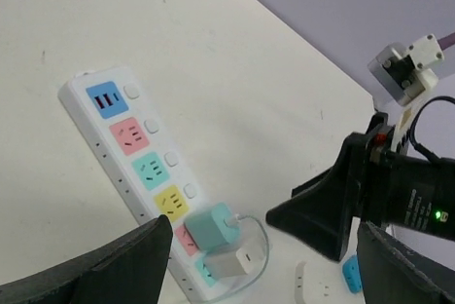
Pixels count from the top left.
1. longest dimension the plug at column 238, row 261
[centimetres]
6.0
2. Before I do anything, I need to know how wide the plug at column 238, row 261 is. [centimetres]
2.8
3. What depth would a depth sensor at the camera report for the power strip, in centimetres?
38.7
